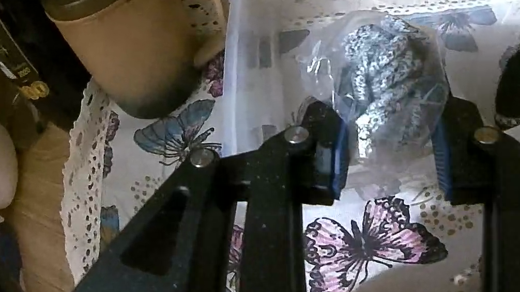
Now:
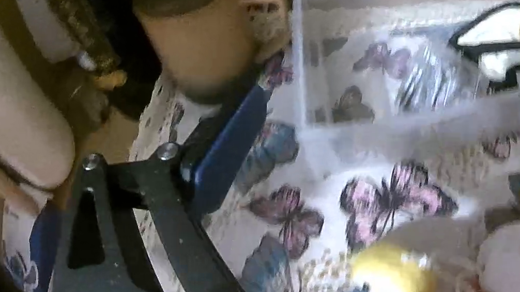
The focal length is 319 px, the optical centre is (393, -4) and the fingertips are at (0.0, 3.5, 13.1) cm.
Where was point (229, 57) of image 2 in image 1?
[156, 62]
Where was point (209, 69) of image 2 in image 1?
[133, 79]
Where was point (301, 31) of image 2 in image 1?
[238, 26]
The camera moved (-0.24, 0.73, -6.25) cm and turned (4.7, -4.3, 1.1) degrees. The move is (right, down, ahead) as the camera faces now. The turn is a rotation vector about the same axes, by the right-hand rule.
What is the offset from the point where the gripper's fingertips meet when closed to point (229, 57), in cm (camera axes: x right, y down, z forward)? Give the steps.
Same point in image 1: (156, 62)
Lens distortion: too large to triangulate
Depth ≈ 21.2 cm
Right of the camera ≈ -12.2 cm
Down from the camera ≈ 4.5 cm
Offset = (right, down, depth) - fingertips = (-12.2, 4.5, 21.2) - (0.0, 3.5, 13.1) = (-12.2, 1.0, 8.1) cm
Between the fingers? no
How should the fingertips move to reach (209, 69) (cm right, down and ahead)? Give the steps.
Same point in image 1: (133, 79)
Lens distortion: too large to triangulate
Depth ≈ 20.3 cm
Right of the camera ≈ -13.7 cm
Down from the camera ≈ 5.5 cm
Offset = (right, down, depth) - fingertips = (-13.7, 5.5, 20.3) - (0.0, 3.5, 13.1) = (-13.7, 2.0, 7.2) cm
Between the fingers? no
